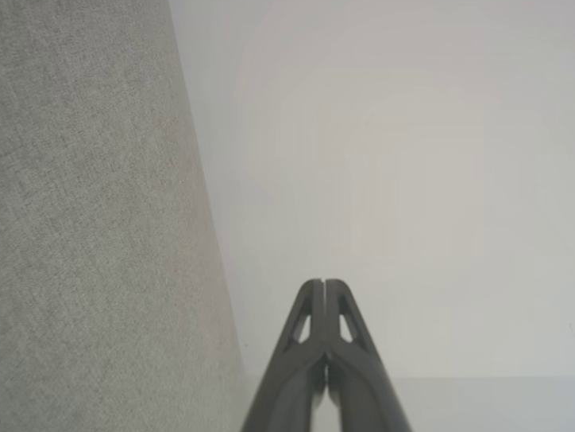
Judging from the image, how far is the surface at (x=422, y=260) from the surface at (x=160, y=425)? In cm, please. 49.2 centimeters
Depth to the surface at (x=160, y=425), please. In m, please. 0.287 meters
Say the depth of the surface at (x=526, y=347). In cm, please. 70.9 centimeters
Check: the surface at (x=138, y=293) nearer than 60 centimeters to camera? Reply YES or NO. YES
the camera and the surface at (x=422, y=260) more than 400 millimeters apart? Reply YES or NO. YES
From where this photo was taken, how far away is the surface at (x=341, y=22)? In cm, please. 48.9 centimeters
